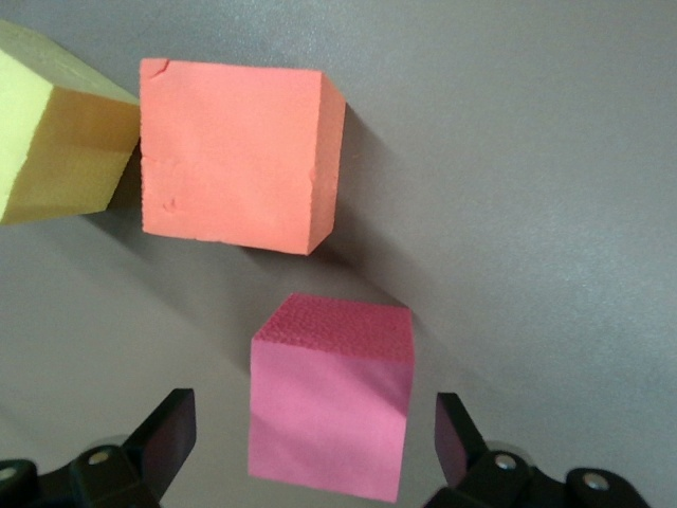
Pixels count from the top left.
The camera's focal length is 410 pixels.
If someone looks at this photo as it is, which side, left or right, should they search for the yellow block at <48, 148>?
left
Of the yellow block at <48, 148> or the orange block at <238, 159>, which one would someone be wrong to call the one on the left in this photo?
the orange block
